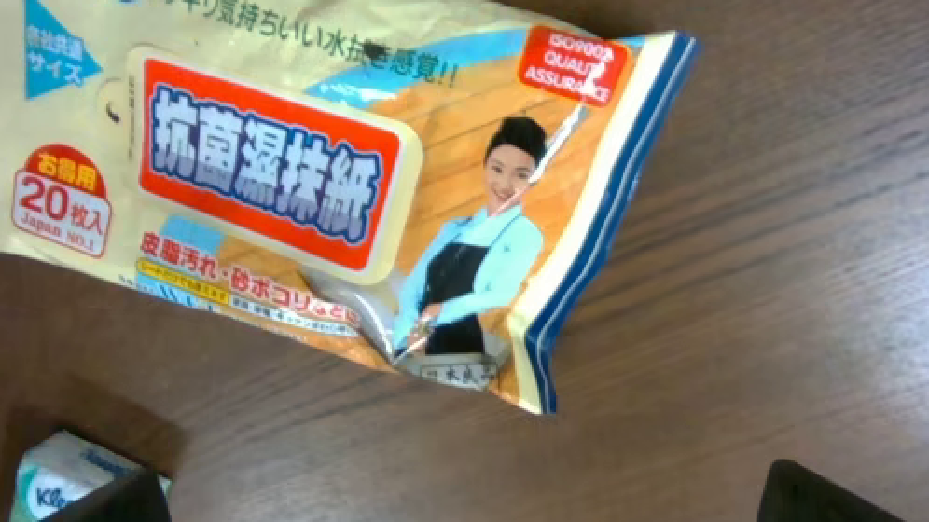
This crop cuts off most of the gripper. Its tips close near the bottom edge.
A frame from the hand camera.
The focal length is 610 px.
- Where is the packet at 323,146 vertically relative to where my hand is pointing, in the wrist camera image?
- up 1 inch
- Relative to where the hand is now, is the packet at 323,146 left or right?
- left
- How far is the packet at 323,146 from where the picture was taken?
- 7 inches
